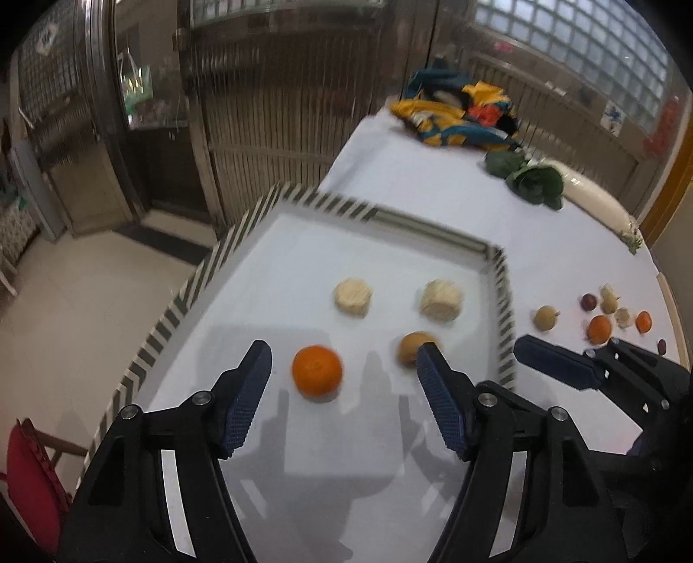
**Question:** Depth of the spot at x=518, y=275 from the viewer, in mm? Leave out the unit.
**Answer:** 244

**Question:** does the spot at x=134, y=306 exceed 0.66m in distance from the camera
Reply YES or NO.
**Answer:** YES

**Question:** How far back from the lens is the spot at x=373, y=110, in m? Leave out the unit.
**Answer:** 0.613

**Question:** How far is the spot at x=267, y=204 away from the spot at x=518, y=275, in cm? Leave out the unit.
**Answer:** 26.9

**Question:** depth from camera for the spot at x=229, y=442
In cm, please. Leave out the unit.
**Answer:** 6.5

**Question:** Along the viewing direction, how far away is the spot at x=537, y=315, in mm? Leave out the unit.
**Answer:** 201

